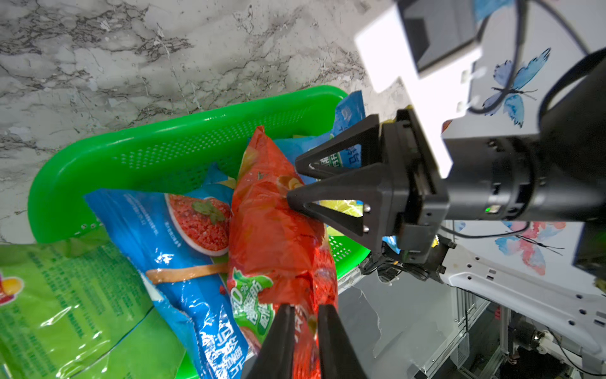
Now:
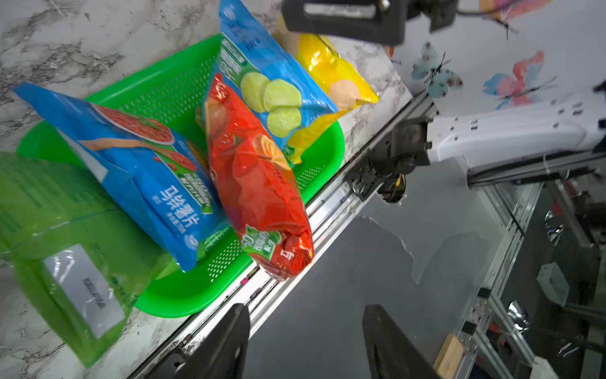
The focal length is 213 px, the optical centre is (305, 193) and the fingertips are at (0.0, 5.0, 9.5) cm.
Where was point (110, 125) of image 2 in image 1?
[184, 246]
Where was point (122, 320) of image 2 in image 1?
out of view
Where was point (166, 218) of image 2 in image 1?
[215, 370]
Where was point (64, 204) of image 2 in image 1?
[108, 323]
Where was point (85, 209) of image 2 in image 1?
[127, 323]
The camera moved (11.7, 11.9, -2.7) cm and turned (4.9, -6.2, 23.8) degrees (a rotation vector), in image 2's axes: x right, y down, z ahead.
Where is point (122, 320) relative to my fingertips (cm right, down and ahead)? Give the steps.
Match in image 1: out of view, so can't triangulate
Depth by eye ≈ 16.2 cm
Right of the camera ≈ -14.0 cm
Down from the camera ≈ 9.1 cm
From the fingertips = (right, down, depth) − fingertips = (-14.0, 9.1, 16.2) − (0.0, 5.0, 9.5) = (-14.0, 4.1, 6.7) cm
Between the fingers? no
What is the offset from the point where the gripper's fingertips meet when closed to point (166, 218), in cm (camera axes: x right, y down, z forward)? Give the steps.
Match in image 1: (215, 370)
Lens distortion: small
With the camera's turn undone = (215, 370) rotated by (-4.9, 6.2, -23.8) degrees = (321, 417)
Disparity in y = 417 − 218 = 199 px
Pixels from centre = 417 − 193 = 224 px
Depth = (focal length × move down − pixels from centre × move ahead) ÷ disparity = (213 × 11.9 − 224 × (-2.7)) ÷ 199 = (2534.7 − (-604.8)) ÷ 199 = 3139.5 ÷ 199 = 15.8 cm
Right of the camera ≈ -10.4 cm
Down from the camera ≈ 1.7 cm
From the fingertips = (right, down, depth) − fingertips = (-10.4, 1.7, 15.8) − (0.0, 5.0, 9.5) = (-10.4, -3.3, 6.3) cm
Between the fingers? no
